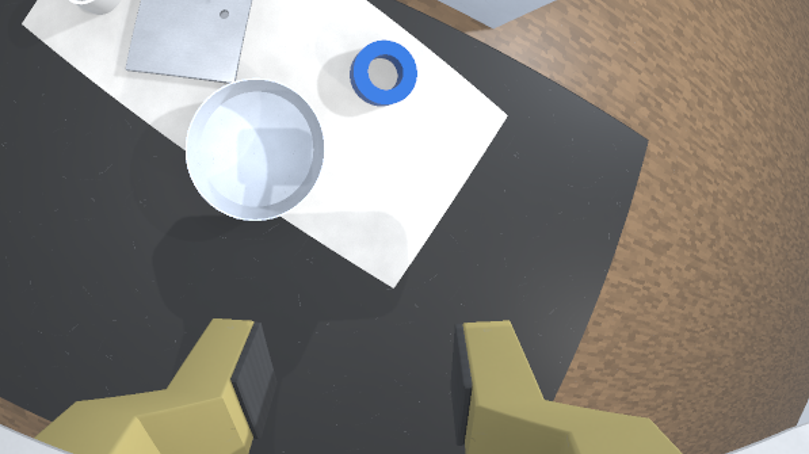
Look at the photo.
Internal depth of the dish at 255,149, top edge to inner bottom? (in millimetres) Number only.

29

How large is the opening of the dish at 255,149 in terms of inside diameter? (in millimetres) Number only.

112

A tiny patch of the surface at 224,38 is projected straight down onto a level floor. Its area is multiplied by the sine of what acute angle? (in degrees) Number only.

90

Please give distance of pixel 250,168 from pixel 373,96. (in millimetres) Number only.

124

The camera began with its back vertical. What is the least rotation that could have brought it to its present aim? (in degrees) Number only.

70

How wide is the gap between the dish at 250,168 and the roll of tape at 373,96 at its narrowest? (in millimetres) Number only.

46

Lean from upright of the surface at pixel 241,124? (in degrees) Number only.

90

